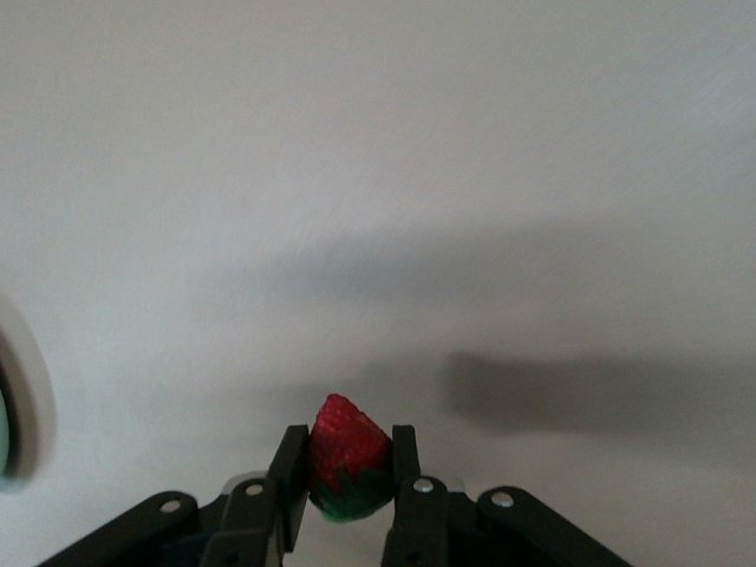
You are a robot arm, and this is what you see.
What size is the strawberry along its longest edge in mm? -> 37 millimetres
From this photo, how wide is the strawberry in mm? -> 26 millimetres
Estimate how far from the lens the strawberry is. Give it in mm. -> 139 millimetres
